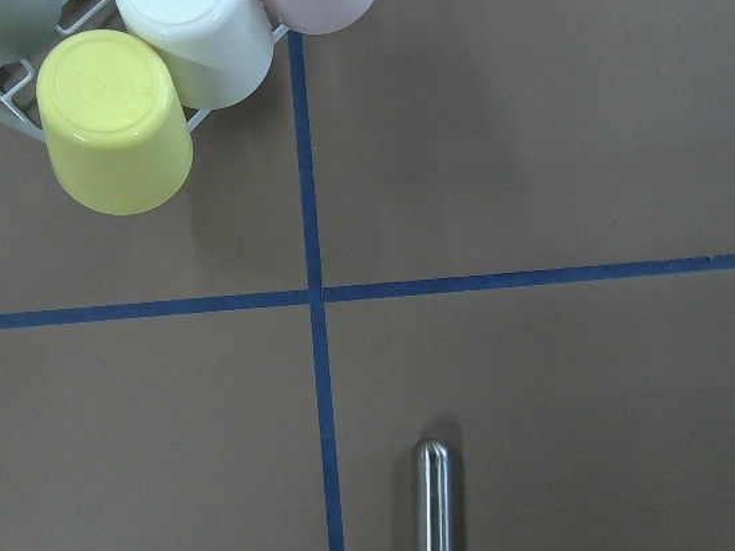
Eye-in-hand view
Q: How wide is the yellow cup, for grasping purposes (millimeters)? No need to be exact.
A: ~60 mm
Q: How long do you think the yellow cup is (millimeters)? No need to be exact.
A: ~93 mm
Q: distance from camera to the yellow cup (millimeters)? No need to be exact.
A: ~272 mm
